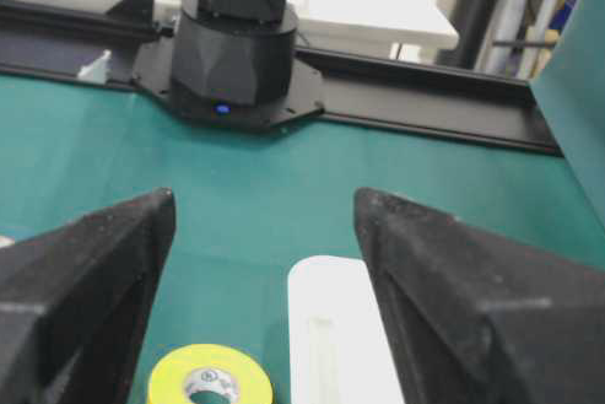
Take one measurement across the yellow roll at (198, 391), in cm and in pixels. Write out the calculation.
True span ≈ 7.4 cm
Edge pixels: (147, 391), (273, 391)
Span in the image = 273 − 147 = 126 px
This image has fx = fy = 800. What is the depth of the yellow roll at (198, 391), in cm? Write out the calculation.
Depth = focal length × true span ÷ span in the image = 800 × 7.4 ÷ 126 = 47.0 cm
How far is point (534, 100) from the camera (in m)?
0.98
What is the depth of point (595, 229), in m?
0.74
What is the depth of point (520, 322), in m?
0.08
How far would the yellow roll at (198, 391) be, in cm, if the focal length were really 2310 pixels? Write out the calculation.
Depth = focal length × true span ÷ span in the image = 2310 × 7.4 ÷ 126 = 135.7 cm
